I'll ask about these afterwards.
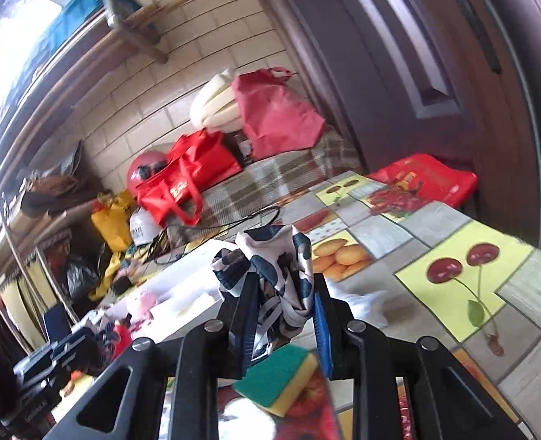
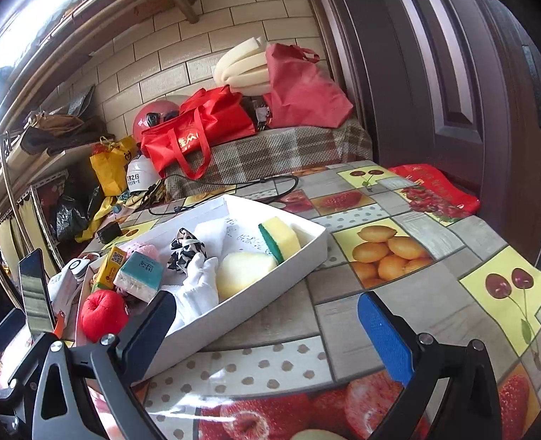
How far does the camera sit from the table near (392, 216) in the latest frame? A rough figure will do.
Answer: 301mm
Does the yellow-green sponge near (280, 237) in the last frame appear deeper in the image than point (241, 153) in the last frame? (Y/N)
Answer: N
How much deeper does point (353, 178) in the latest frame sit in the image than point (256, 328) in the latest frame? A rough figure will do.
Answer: 287mm
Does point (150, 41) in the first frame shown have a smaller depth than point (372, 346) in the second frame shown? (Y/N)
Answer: N
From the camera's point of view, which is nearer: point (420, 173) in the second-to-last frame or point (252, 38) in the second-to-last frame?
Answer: point (420, 173) in the second-to-last frame
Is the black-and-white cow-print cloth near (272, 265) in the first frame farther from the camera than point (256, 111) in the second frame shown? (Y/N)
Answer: N
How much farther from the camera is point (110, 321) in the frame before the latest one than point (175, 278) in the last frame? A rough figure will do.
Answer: 133mm
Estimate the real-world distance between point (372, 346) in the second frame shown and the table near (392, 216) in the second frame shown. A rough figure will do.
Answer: 222mm
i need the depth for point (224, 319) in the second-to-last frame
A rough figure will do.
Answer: 86mm
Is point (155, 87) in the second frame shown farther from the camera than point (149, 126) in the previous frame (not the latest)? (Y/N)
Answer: N
